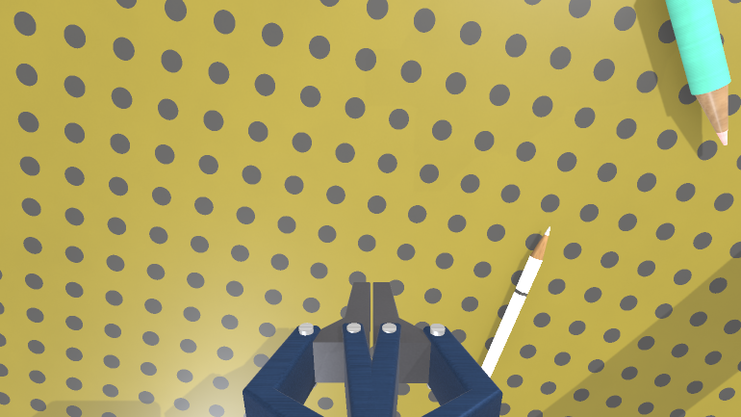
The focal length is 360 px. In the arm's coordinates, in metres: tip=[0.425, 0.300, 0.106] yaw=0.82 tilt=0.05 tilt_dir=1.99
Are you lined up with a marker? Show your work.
Marker: at (702, 58)
Going straight down, the gripper lands at: (369, 247)
Offset right in the image ≈ 0.155 m
Offset up in the image ≈ 0.097 m
Image right, in the arm's axes = (cos(yaw), sin(yaw)) = (cos(0.82), sin(0.82)) = (0.682, 0.731)
Image up, in the arm's axes = (-sin(yaw), cos(yaw)) = (-0.731, 0.682)
Move = offset right × image right + offset up × image up = 0.155 × (0.682, 0.731) + 0.097 × (-0.731, 0.682) = (0.035, 0.179) m
New position = tip + move = (0.425, 0.300) + (0.035, 0.179) = (0.460, 0.479) m
Distance to move = √(0.035² + 0.179²) = 0.182 m
Lined up (within 0.02 m)? 0.182 ≥ 0.02, so no
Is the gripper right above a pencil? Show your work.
Pencil: at (515, 304)
Going straight down, the gripper lands at: (369, 247)
Offset right in the image ≈ 0.085 m
Offset up in the image ≈ -0.034 m
Image right, in the arm's axes = (cos(yaw), sin(yaw)) = (cos(0.82), sin(0.82)) = (0.682, 0.731)
Image up, in the arm's axes = (-sin(yaw), cos(yaw)) = (-0.731, 0.682)
Move = offset right × image right + offset up × image up = 0.085 × (0.682, 0.731) + (-0.034) × (-0.731, 0.682) = (0.083, 0.039) m
New position = tip + move = (0.425, 0.300) + (0.083, 0.039) = (0.508, 0.339) m
Distance to move = √(0.083² + 0.039²) = 0.092 m
Lined up (within 0.02 m)? 0.092 ≥ 0.02, so no
